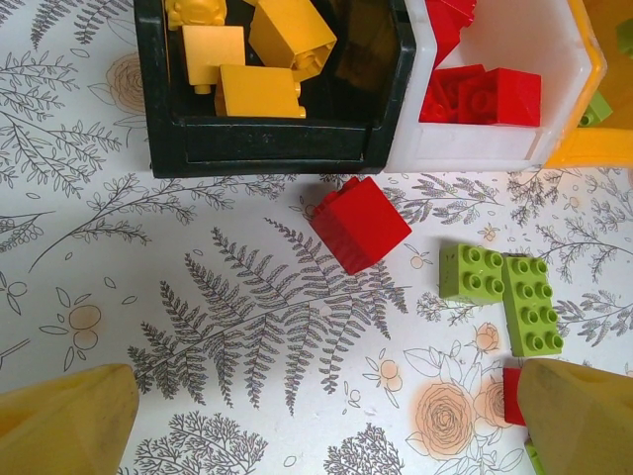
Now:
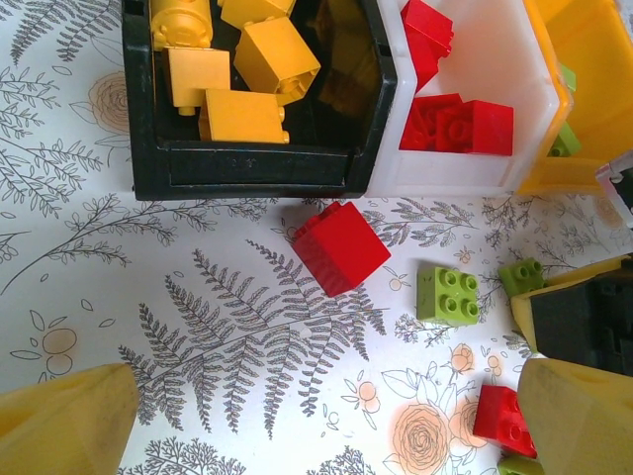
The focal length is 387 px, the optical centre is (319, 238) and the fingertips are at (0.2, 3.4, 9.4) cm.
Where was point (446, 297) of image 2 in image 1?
[470, 274]
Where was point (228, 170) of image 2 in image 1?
[245, 146]
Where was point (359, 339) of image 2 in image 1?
[380, 318]
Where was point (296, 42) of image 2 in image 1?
[311, 14]
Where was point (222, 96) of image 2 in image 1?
[236, 71]
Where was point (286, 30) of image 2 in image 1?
[300, 3]
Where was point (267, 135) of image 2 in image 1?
[283, 110]
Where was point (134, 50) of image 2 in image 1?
[145, 23]
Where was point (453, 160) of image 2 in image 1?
[476, 133]
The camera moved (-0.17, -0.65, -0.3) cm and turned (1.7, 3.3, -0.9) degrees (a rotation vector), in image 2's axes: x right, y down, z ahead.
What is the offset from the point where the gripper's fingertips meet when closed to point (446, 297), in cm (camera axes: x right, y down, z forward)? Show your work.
Same point in image 1: (470, 274)
Lens distortion: small
Without the rotation = (470, 274) rotated by (-1.7, -3.3, 0.9) degrees = (445, 287)
Disparity in y = 287 − 297 = -10 px
Pixels from centre = 287 − 238 = 49 px
Depth = (focal length × move down − pixels from centre × move ahead) / disparity = (387 × (-0.65) − 49 × (-0.3)) / (-10) = (-251.55 − (-14.7)) / (-10) = -236.85 / (-10) = 23.7 cm
Right of the camera = (x − centre x) × depth / focal length = (446 − 319) × 23.7 / 387 = 7.8 cm
Down from the camera = (y − centre y) × depth / focal length = (297 − 238) × 23.7 / 387 = 3.6 cm
From the fingertips = (right, down, depth) − fingertips = (7.8, 3.6, 23.7) − (0.2, 3.4, 9.4) = (7.6, 0.2, 14.3) cm
Between the fingers? no
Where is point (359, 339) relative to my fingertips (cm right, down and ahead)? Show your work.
Same point in image 1: (380, 318)
Lens distortion: small
Without the rotation = (380, 318) rotated by (-1.7, -3.3, 0.9) degrees = (356, 330)
Disparity in y = 330 − 339 = -9 px, too small to triangulate
Estimated depth ≈ 22.4 cm
Right of the camera = (x − centre x) × depth / focal length = (359 − 319) × 22.4 / 387 = 2.3 cm
Down from the camera = (y − centre y) × depth / focal length = (339 − 238) × 22.4 / 387 = 5.8 cm
From the fingertips = (right, down, depth) − fingertips = (2.3, 5.8, 22.4) − (0.2, 3.4, 9.4) = (2.1, 2.4, 13.0) cm
Between the fingers? no
